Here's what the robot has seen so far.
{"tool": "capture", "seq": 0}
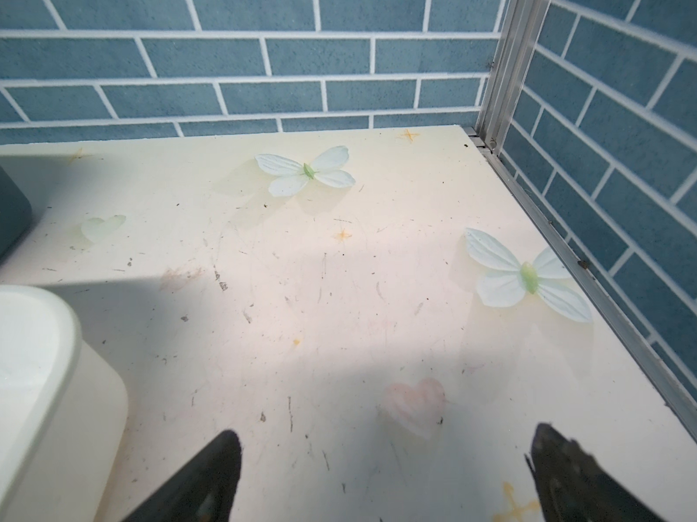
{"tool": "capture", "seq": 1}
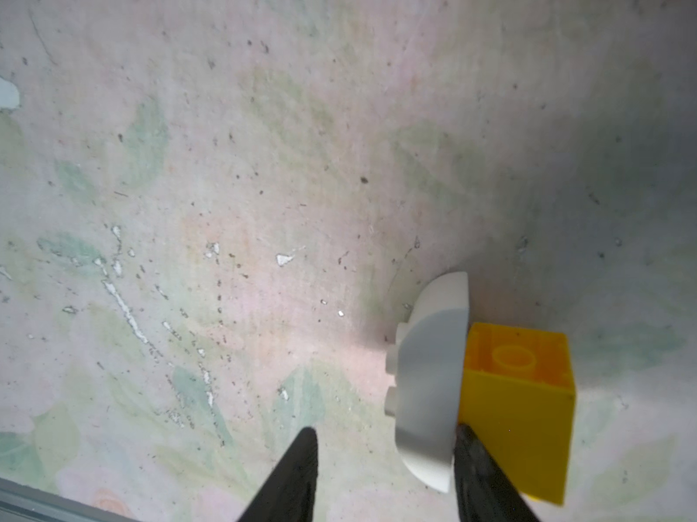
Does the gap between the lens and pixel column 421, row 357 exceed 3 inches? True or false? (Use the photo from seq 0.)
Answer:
True.
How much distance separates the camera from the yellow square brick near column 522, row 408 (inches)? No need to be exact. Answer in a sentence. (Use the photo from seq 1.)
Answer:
The yellow square brick near column 522, row 408 is at a depth of 3 inches.
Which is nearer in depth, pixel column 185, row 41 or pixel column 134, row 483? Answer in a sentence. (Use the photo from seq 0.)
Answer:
When pixel column 185, row 41 and pixel column 134, row 483 are compared by distance to the camera, the closer is pixel column 134, row 483.
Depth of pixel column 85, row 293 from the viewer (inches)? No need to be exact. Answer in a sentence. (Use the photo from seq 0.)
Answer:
Pixel column 85, row 293 has a depth from the camera of 9 inches.
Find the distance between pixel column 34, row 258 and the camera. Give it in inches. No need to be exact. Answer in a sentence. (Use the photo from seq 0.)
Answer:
In camera coordinates, pixel column 34, row 258 has a depth of 10 inches.
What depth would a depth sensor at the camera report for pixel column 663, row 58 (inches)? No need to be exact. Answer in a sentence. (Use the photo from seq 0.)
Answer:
From the lens, pixel column 663, row 58 is about 8 inches away.
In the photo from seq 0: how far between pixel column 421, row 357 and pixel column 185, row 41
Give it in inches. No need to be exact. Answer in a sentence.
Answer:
Going straight from pixel column 421, row 357 to pixel column 185, row 41 covers 15 inches.
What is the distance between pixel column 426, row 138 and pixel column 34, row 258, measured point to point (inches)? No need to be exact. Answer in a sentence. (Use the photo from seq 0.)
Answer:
The real-world distance between pixel column 426, row 138 and pixel column 34, row 258 is approximately 16 inches.
